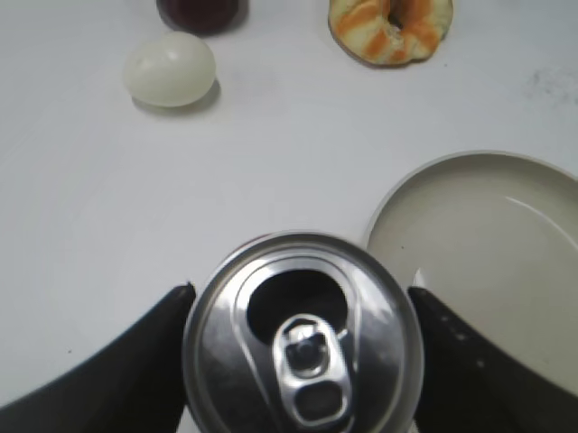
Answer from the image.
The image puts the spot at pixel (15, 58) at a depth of 30cm.
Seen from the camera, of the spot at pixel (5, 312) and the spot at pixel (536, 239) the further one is the spot at pixel (536, 239).
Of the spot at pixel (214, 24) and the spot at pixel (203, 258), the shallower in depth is the spot at pixel (203, 258).
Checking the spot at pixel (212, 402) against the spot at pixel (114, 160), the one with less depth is the spot at pixel (212, 402).
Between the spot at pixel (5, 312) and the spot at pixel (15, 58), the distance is 17cm.
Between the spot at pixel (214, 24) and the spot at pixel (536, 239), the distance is 27cm.
